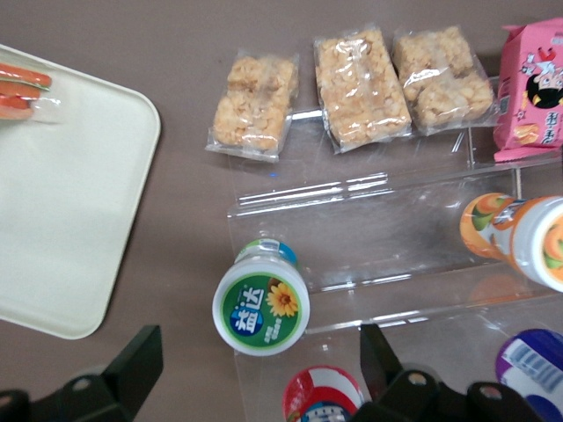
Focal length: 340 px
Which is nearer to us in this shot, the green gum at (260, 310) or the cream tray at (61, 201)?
Going with the green gum.
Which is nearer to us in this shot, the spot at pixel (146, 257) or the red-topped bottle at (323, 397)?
Going with the red-topped bottle at (323, 397).
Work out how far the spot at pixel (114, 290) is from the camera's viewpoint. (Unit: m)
Its depth is about 0.360 meters.
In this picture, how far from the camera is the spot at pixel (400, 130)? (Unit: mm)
Around 298 millimeters.
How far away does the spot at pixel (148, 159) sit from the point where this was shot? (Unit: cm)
Looks like 34.3 centimeters.
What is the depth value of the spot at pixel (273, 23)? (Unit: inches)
About 13.4 inches from the camera.
